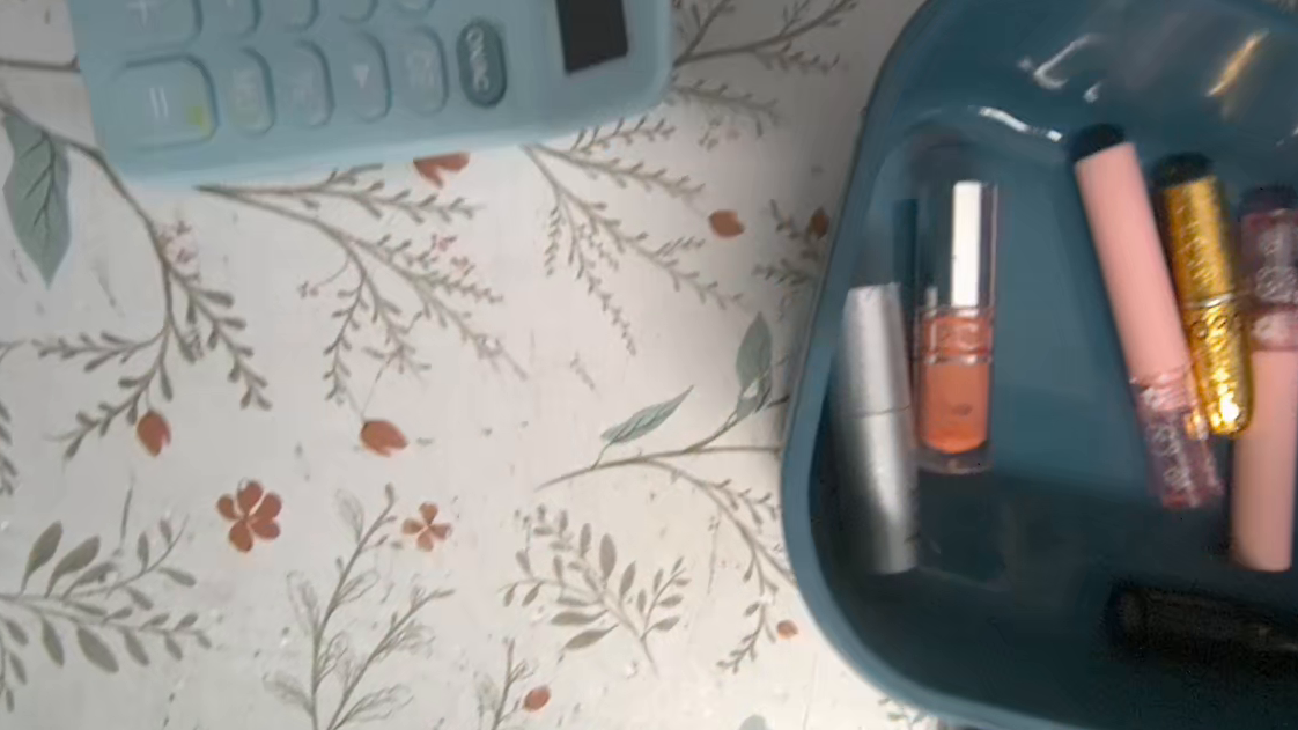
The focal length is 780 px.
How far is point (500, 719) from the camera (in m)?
0.224
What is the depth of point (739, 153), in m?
0.225
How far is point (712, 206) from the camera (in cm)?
22.5
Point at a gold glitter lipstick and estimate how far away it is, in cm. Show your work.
Position in the image: (1199, 235)
Edge pixels: (1186, 157), (1232, 435)
Size in the image = √((1232 - 1186)² + (435 - 157)²) = 282 px
True size ≈ 7.9 cm
Distance from the camera = focal length × true size / size in the image = 780 × 7.9 / 282 = 21.9 cm
